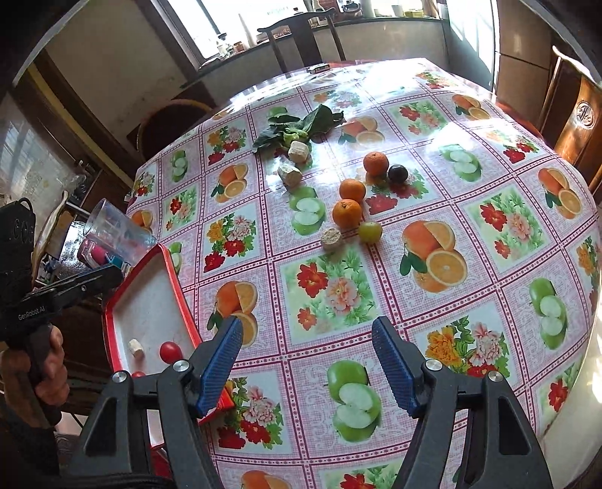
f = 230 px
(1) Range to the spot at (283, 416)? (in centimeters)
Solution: 20.3
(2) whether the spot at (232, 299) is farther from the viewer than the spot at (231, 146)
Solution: No
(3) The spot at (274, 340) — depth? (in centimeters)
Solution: 24.5
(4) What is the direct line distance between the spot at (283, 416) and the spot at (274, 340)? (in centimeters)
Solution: 8.7
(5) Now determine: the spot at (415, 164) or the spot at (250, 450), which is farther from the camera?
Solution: spot at (415, 164)
